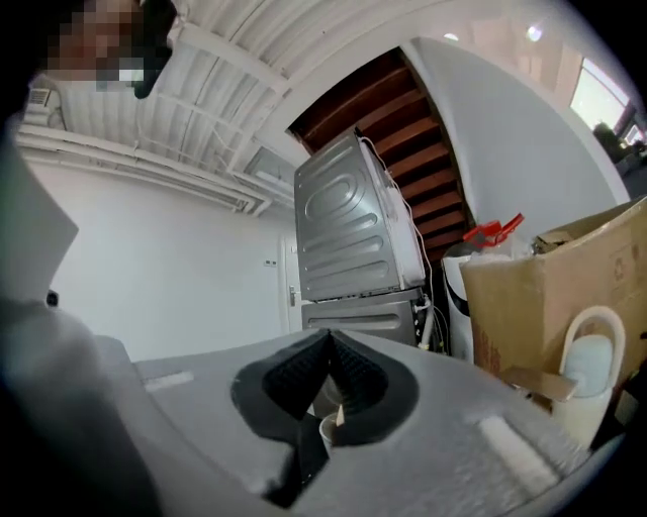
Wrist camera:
Query: How far from the camera would you say the surface at (242, 320) is in meters?
Result: 1.69 m
Query: Give me the depth of the surface at (278, 174). Answer in meters.
Result: 1.84 m
Query: Estimate the camera's range to the surface at (387, 153). Answer in meters.
Result: 1.30 m
